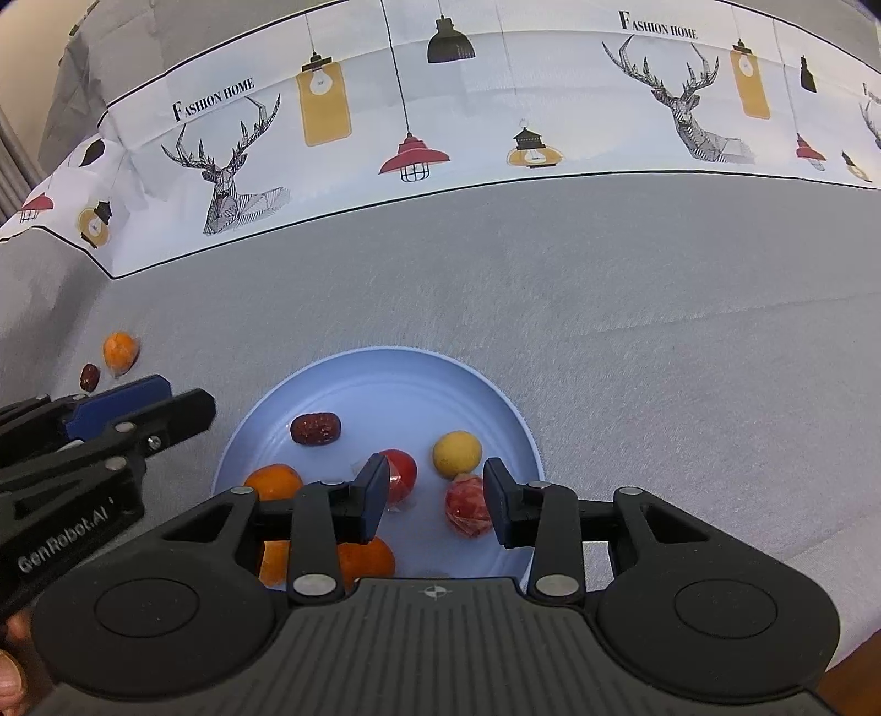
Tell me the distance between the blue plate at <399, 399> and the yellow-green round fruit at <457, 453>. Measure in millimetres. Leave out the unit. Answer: 61
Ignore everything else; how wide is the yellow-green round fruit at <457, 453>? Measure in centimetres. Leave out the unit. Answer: 2.8
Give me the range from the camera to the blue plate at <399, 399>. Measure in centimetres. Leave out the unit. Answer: 26.2
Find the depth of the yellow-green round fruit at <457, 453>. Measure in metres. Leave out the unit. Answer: 0.220
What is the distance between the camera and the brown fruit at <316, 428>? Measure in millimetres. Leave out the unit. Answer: 249
